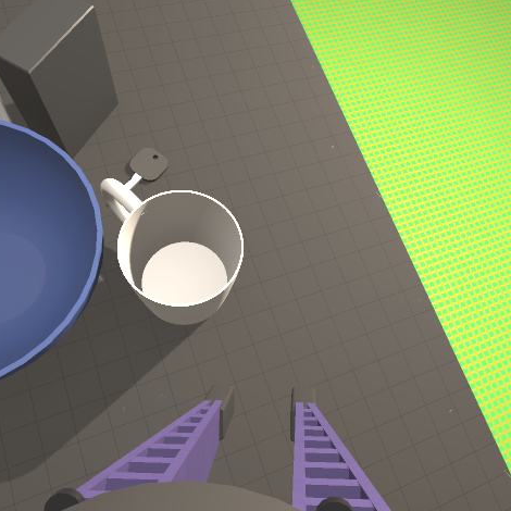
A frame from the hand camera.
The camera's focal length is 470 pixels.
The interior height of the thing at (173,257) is 73 millimeters.
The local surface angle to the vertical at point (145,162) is 90 degrees.
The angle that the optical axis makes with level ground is 70 degrees.
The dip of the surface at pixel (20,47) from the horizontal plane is 0 degrees.
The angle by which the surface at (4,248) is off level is 0 degrees.
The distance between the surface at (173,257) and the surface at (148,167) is 75 millimeters.
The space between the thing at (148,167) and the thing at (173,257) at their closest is 24 millimeters.
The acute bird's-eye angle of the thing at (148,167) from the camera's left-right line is 55 degrees.
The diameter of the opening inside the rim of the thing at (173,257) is 68 millimeters.
